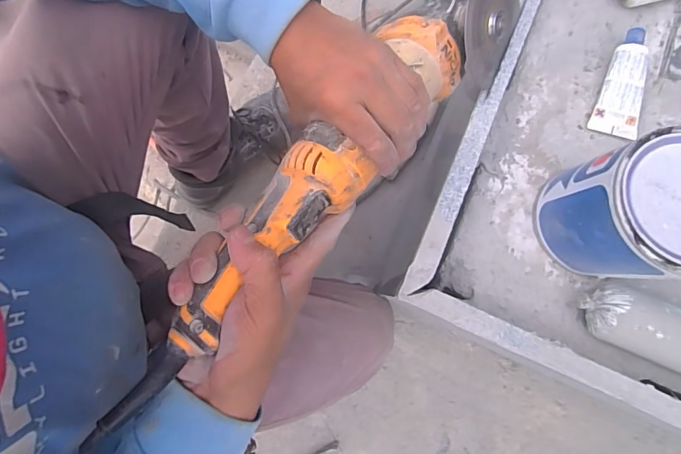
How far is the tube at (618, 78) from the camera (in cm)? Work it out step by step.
Edges: (638, 26), (611, 136)
Actual span ≈ 11.2 cm
Span in pixels = √((638 - 611)² + (136 - 26)²) = 113 px
Focal length ≈ 430 px
Depth = focal length × actual span / span in pixels = 430 × 11.2 / 113 = 42.6 cm
